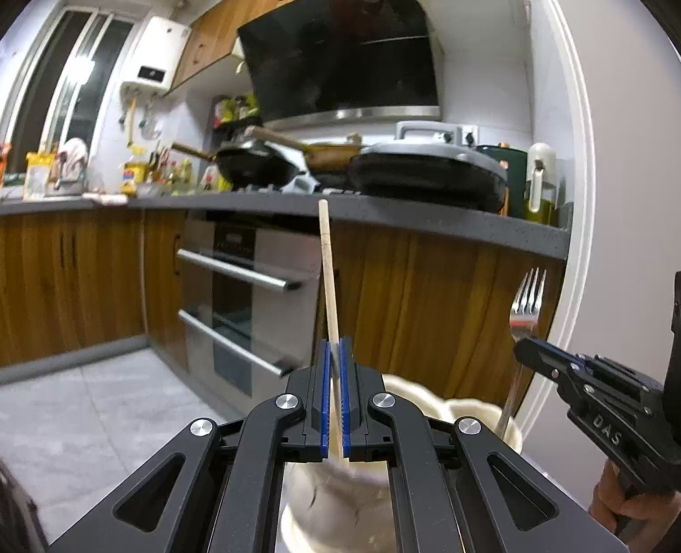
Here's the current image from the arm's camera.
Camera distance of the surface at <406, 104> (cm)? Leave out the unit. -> 88.5
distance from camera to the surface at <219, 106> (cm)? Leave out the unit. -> 128.5
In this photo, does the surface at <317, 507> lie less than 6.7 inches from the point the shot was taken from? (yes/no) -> Yes
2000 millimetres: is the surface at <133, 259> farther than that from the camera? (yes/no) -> No
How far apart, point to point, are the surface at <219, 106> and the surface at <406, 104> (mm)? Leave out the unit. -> 1090
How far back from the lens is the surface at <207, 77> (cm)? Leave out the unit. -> 114.5
